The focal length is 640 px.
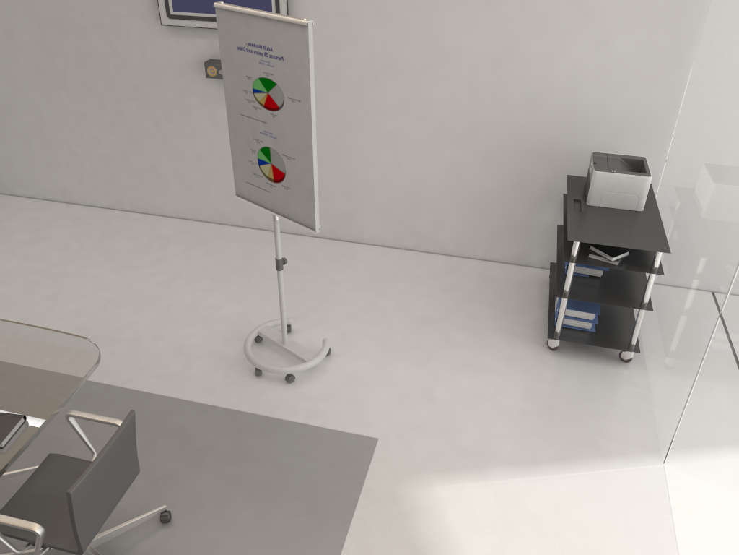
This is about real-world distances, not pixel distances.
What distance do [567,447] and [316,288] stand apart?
2146mm

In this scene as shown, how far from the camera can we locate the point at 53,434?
3540mm

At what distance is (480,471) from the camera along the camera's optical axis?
132 inches

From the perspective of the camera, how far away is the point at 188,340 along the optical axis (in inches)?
168

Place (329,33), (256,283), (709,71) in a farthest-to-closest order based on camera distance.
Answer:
(256,283) > (329,33) > (709,71)

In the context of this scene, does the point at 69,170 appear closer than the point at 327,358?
No

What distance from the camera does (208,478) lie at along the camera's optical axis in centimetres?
330

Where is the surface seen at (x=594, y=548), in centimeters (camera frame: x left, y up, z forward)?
(-105, -127, 299)

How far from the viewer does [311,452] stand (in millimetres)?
3452

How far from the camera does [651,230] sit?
3.84 m

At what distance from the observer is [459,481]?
3.31 m

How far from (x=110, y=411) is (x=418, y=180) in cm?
274

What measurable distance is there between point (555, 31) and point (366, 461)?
9.71 feet

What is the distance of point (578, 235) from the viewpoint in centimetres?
378

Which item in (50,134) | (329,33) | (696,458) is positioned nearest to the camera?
(696,458)

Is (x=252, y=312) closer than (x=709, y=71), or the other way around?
(x=709, y=71)

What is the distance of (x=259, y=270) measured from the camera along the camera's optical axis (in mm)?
5016

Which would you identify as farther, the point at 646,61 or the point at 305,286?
the point at 305,286

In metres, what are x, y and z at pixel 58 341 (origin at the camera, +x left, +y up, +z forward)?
(1.50, -0.31, 3.08)

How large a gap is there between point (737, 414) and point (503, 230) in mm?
2679

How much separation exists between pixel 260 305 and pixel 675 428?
9.07ft

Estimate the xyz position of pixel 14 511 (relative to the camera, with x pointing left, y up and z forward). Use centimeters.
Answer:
(145, -96, 262)

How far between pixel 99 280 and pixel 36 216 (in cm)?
140
